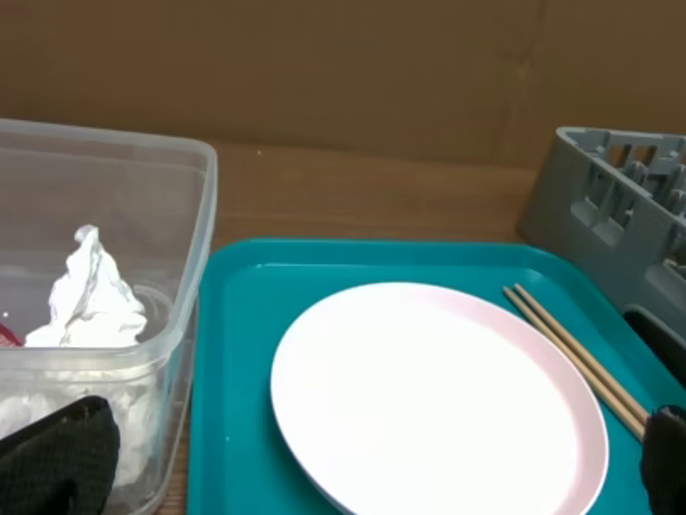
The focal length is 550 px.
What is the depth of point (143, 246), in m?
0.352
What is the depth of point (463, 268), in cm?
45.2
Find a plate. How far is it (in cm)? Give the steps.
Position in the image: (439, 417)
Endpoints: (275, 409), (598, 409)
Span in pixels = 598 - 275 = 323 px
True span ≈ 17.9 cm
Depth = focal length × true span / span in pixels = 550 × 17.9 / 323 = 30.5 cm
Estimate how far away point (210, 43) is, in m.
0.540
